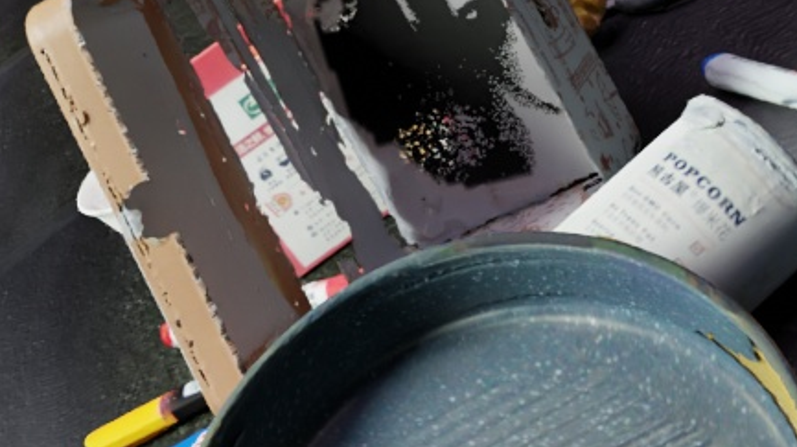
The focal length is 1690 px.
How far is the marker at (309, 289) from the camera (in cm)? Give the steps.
Edges: (159, 337), (349, 284)
Actual size parallel to the image plane ≈ 9.6 cm
Size in pixels = √((349 - 159)² + (337 - 284)²) = 197 px
Depth = focal length · actual size / size in pixels = 1690 · 9.6 / 197 = 82.4 cm
